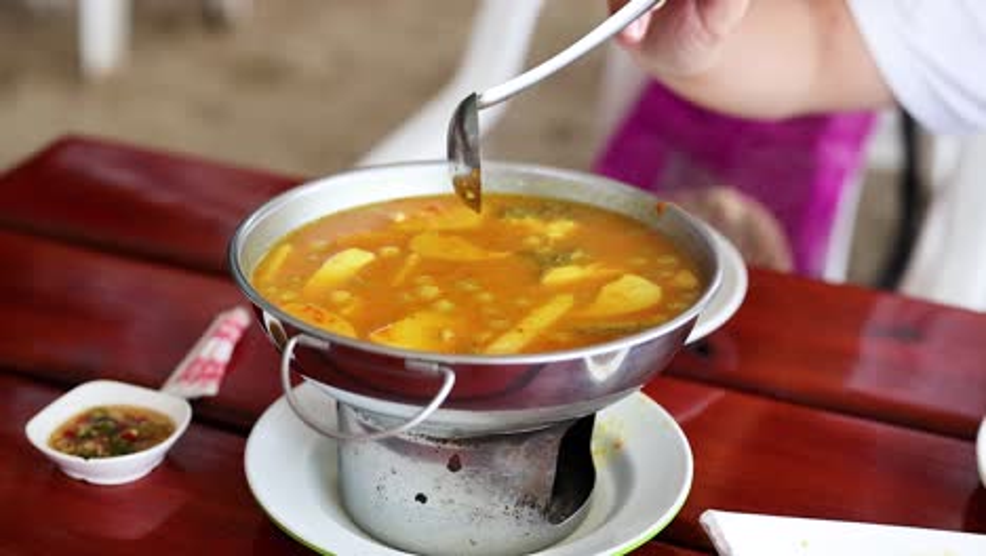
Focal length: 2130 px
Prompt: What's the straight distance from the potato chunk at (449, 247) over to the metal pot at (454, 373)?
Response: about 16.6 centimeters

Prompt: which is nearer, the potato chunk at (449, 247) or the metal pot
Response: the metal pot

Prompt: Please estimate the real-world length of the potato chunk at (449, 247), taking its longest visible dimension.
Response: about 5.0 centimeters

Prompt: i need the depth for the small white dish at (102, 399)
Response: about 113.8 centimeters

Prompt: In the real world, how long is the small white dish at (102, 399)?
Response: about 8.5 centimeters

